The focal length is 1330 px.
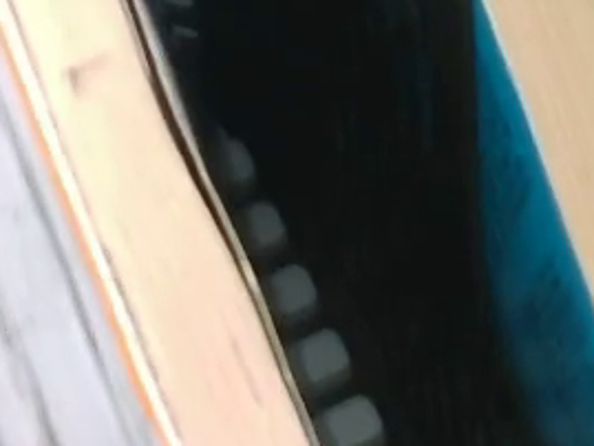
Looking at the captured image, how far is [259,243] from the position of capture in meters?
0.45

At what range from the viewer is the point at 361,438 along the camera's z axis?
0.42m

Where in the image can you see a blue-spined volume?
[553,365]

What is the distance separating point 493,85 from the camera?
0.22 meters

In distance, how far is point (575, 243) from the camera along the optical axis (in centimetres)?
20.4

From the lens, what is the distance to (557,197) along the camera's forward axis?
206mm

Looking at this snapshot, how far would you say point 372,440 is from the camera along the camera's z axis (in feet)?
1.38

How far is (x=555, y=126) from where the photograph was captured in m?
0.21

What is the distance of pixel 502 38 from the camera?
21.3 cm
